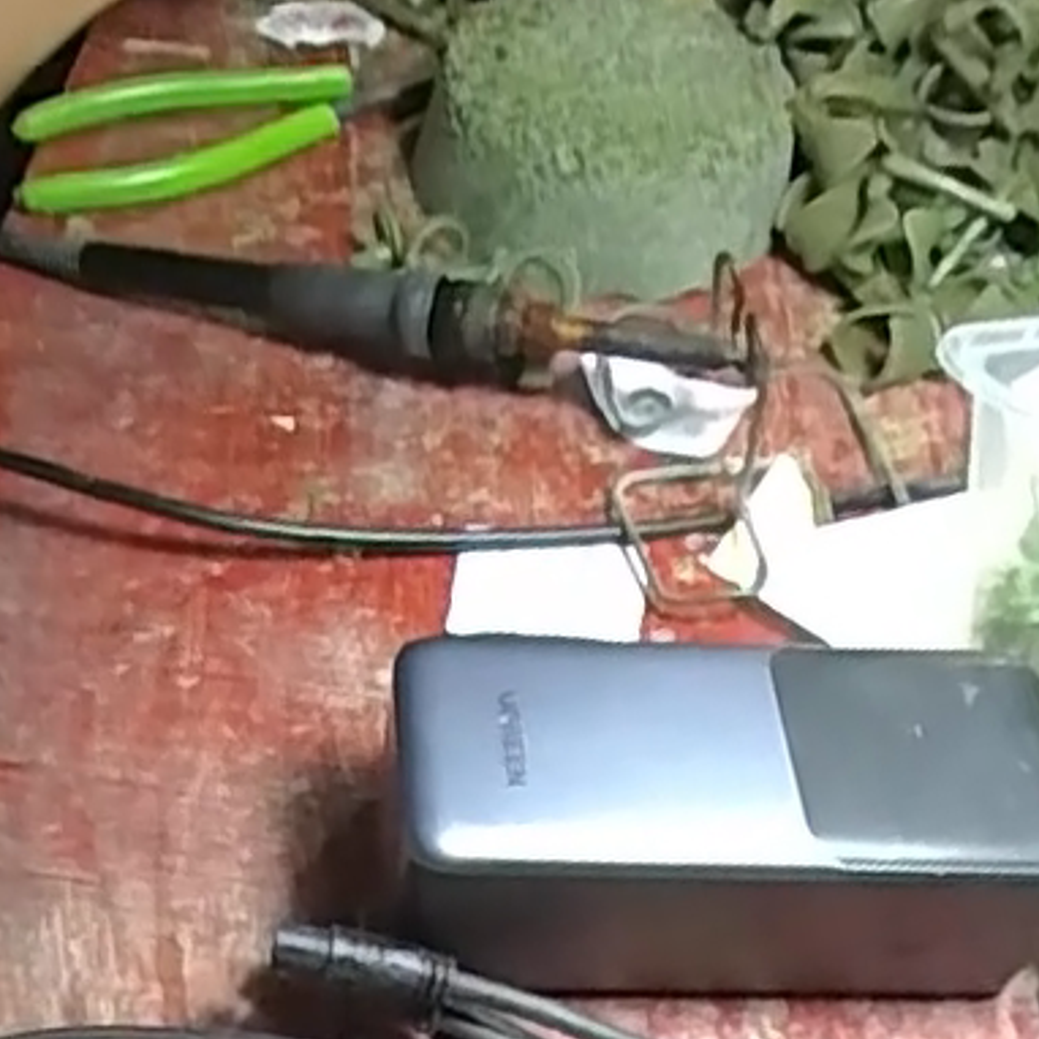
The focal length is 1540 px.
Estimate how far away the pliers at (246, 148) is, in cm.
47.2
